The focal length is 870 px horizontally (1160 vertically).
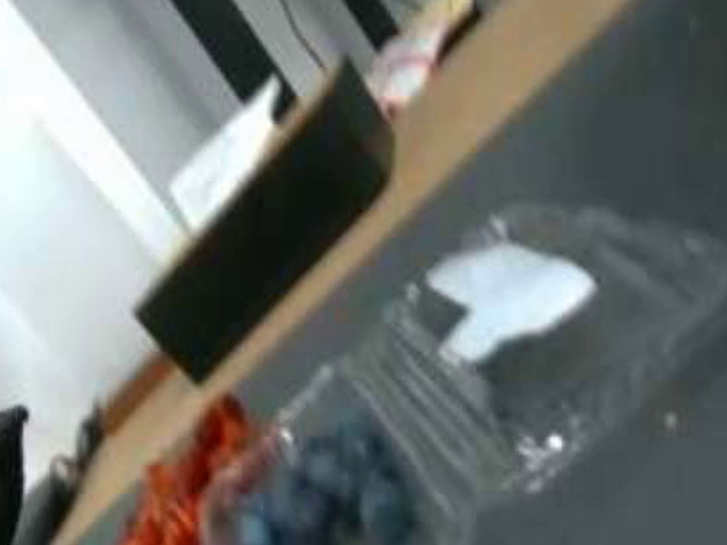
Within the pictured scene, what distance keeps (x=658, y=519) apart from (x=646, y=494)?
1.2 centimetres

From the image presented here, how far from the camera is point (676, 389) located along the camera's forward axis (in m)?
0.293

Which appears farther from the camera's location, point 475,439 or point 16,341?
point 16,341

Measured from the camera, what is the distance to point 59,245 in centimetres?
87.2

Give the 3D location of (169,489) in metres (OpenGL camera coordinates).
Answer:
(-0.122, -0.102, -0.527)

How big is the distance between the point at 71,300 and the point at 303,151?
0.352 metres

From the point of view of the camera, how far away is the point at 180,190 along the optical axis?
2.437ft

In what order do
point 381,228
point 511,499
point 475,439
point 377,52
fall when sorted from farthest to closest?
1. point 377,52
2. point 381,228
3. point 475,439
4. point 511,499

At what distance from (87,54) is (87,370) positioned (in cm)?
25.3

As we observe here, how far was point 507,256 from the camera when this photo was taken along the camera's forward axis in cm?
39.8

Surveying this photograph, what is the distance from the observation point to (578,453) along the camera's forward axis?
0.310 m

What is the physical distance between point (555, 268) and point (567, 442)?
60 millimetres

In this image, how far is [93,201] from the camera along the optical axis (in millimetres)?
850

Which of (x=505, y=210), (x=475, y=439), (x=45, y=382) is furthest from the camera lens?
(x=45, y=382)

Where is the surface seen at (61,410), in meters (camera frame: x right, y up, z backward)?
(-0.344, -0.118, -0.949)

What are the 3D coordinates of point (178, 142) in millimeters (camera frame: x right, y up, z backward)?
(-197, 101, -910)

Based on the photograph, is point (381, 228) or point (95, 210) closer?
point (381, 228)

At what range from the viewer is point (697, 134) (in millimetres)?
386

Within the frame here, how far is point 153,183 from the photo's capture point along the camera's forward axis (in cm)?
85.2

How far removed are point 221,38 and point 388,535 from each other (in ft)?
2.050

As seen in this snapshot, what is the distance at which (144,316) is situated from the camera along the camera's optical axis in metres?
0.721

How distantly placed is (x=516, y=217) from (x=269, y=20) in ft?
2.122

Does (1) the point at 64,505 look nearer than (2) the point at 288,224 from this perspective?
No
